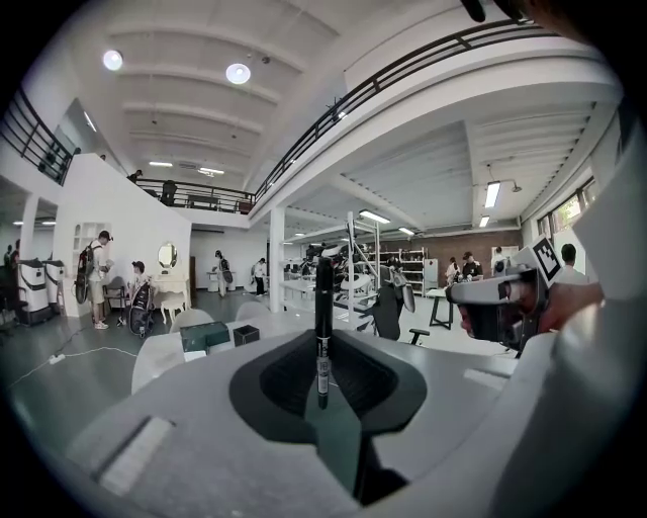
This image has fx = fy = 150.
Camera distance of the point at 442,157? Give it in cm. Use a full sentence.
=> From the look of it, the point at 442,157 is 174 cm from the camera.
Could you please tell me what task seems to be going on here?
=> A gripper seems to be handling a pen or marker over a light-coloured table.
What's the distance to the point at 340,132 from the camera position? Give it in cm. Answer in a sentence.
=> The distance between the camera and the point at 340,132 comes out to 157 cm.
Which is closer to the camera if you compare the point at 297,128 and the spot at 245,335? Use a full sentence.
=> Between the point at 297,128 and the spot at 245,335, the one closer to the camera is the spot at 245,335.
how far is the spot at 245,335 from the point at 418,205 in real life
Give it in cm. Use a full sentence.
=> In the real scene, the point at 418,205 and the spot at 245,335 are separated by 460 cm, point to point.
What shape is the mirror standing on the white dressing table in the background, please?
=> Oval or roundish
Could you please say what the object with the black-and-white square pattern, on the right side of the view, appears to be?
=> It appears to be a fiducial marker tag, used for visual tracking.
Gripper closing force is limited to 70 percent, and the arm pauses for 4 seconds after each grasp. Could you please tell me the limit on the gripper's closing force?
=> The gripper's closing force is limited to 70 percent.
